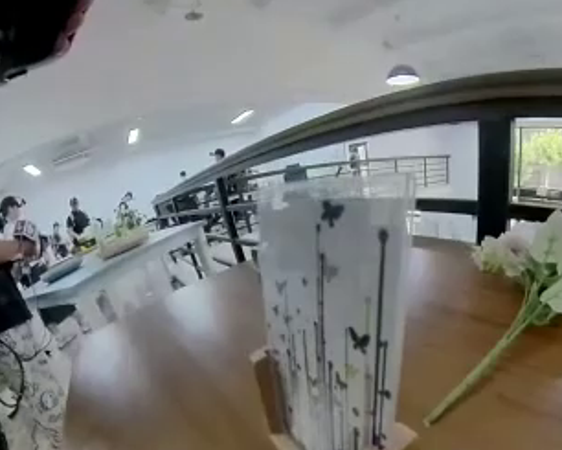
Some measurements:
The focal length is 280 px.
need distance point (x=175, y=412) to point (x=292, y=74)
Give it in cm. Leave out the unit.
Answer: 517.2
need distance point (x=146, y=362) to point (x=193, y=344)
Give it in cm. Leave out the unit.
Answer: 6.1
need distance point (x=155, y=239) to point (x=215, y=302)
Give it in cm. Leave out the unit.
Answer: 110.0
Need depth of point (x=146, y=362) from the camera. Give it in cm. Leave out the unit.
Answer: 30.1
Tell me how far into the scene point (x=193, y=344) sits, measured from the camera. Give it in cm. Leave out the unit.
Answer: 30.8
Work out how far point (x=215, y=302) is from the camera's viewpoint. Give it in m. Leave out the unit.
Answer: 0.420
